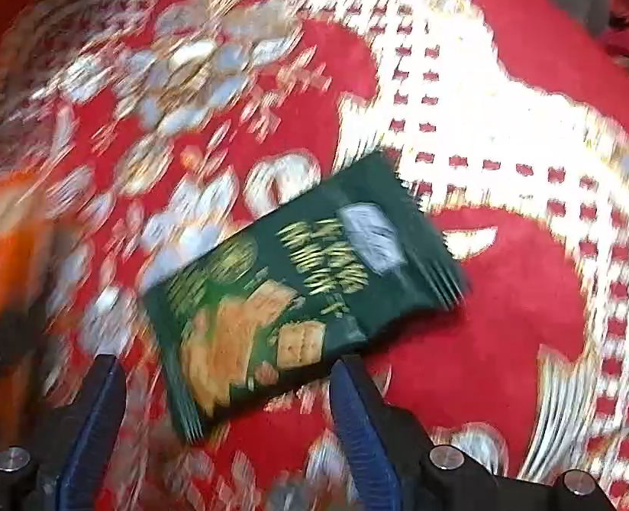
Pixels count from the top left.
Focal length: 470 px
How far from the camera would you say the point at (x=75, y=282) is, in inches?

Its depth is about 7.0 in.

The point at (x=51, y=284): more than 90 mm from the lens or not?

Yep.

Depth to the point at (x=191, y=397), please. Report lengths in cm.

Its depth is about 14.2 cm.

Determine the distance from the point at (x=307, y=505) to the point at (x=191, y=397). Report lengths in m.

Close to 0.050 m.

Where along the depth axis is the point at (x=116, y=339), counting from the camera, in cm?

The camera is 16.4 cm from the point at (x=116, y=339).

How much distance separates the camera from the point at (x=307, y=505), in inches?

About 5.0 in from the camera.

